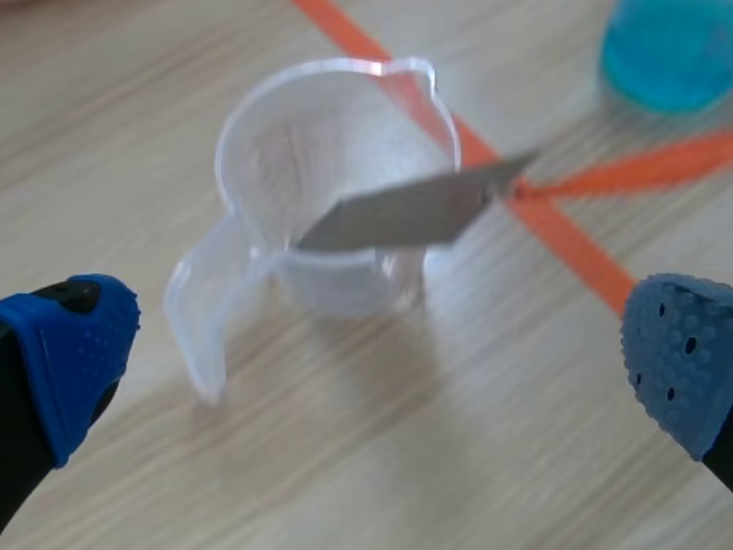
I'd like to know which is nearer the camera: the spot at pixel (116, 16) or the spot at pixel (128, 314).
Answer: The spot at pixel (128, 314) is in front.
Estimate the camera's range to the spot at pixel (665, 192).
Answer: 32 centimeters, roughly.
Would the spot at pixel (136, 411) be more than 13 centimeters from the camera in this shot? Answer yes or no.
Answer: yes
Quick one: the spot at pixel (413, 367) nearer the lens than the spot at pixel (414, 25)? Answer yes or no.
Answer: yes
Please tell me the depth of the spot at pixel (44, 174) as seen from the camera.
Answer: Around 34 centimeters.
